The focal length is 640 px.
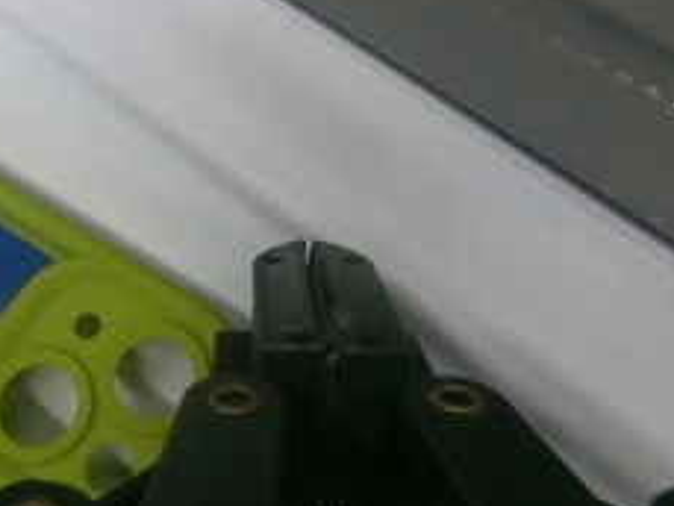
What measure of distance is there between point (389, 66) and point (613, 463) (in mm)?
83

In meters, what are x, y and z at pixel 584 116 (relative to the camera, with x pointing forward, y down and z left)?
(0.133, -0.027, -0.047)

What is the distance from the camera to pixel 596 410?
11.3 cm

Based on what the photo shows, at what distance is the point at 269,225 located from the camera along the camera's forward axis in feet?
0.392

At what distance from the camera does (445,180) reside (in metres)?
0.126

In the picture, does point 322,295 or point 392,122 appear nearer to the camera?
point 322,295

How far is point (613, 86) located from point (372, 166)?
52 millimetres

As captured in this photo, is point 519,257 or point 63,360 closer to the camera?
point 63,360

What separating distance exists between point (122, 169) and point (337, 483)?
0.075m

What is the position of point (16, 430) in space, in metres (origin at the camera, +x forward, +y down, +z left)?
(0.091, 0.027, 0.049)

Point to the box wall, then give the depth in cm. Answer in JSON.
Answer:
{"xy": [651, 89], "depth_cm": 13.7}

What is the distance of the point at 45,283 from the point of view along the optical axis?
3.88 inches

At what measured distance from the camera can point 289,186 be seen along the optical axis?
123 millimetres

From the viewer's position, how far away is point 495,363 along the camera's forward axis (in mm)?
114

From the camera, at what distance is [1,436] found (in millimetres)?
89

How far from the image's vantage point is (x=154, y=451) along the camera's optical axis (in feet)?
0.301

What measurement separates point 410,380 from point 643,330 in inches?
2.39
